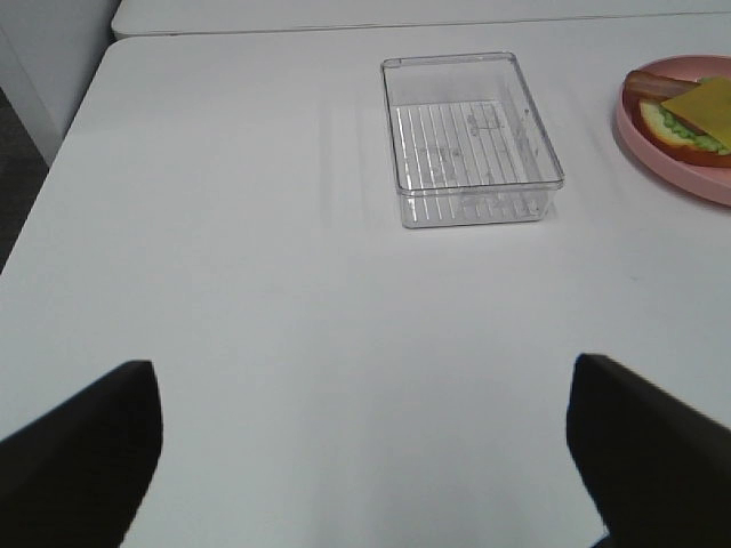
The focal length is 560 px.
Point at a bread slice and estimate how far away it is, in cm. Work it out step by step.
Position in the image: (679, 147)
Edges: (636, 110), (715, 166)
Size in the image = √((715 − 636)² + (166 − 110)²) = 97 px
True size ≈ 8.5 cm
Distance = focal length × true size ÷ size in the image = 560 × 8.5 ÷ 97 = 49.1 cm
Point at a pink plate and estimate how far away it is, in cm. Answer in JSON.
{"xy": [709, 183], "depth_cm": 47.2}
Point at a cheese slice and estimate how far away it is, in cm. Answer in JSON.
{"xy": [704, 105], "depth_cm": 52.8}
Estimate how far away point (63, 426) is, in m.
0.089
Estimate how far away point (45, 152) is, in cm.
58.9
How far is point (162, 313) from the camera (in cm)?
42.7
